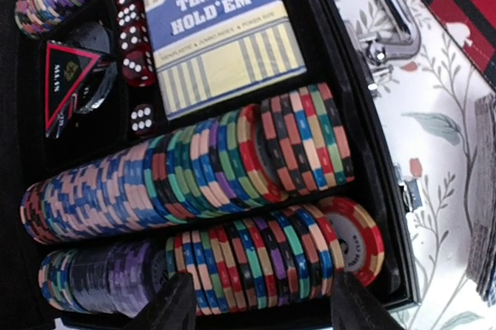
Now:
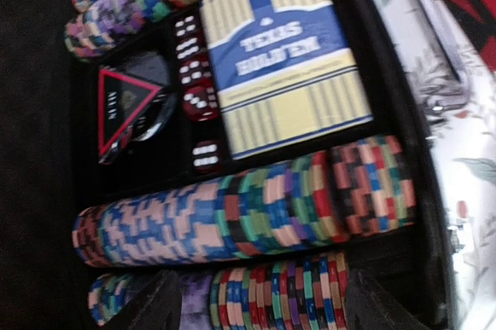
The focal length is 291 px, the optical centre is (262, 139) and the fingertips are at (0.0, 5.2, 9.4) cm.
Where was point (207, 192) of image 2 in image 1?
[137, 153]
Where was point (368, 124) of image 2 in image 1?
[302, 76]
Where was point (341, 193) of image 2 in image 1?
[269, 145]
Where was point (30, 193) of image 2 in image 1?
out of view
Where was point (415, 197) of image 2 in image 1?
[349, 146]
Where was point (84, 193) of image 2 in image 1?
[32, 168]
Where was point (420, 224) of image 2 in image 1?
[362, 179]
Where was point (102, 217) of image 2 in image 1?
[45, 189]
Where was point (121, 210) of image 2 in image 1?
[62, 179]
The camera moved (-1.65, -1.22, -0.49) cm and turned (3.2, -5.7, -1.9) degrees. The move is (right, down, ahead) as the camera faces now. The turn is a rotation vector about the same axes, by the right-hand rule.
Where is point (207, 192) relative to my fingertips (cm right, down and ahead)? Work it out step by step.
Match in image 1: (137, 153)
Lens distortion: too large to triangulate
Depth ~ 12.0 cm
Right of the camera = (x - centre x) * depth / focal length = (207 - 262) * 12.0 / 291 = -2.3 cm
Down from the camera = (y - centre y) * depth / focal length = (192 - 139) * 12.0 / 291 = 2.2 cm
From the fingertips = (right, down, depth) - fingertips = (-2.3, 2.2, 12.0) - (0.0, 5.2, 9.4) = (-2.3, -3.0, 2.6) cm
Between the fingers? no
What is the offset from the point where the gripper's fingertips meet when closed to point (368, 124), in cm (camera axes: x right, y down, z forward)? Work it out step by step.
Match in image 1: (302, 76)
Lens distortion: too large to triangulate
Depth ~ 11.7 cm
Right of the camera ~ 4.5 cm
Down from the camera ~ -0.6 cm
From the fingertips = (right, down, depth) - fingertips = (4.5, -0.6, 11.7) - (0.0, 5.2, 9.4) = (4.5, -5.8, 2.3) cm
Between the fingers? no
